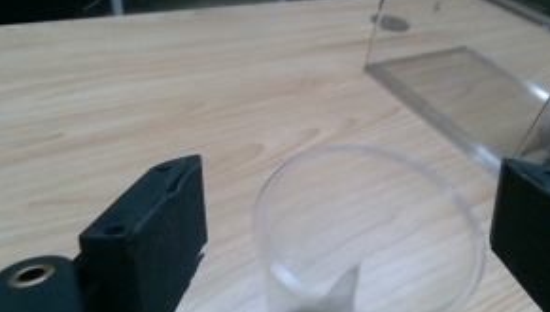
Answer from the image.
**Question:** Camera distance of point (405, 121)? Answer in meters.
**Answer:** 0.333 m

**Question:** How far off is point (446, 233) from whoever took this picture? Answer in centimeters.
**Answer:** 13.2 cm

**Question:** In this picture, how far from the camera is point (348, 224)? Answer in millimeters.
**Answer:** 159 mm

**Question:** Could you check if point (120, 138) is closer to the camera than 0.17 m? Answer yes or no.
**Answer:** No

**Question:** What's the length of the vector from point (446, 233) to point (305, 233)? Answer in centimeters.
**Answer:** 5.1 cm

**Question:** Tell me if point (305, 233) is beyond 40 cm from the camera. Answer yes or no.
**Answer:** No

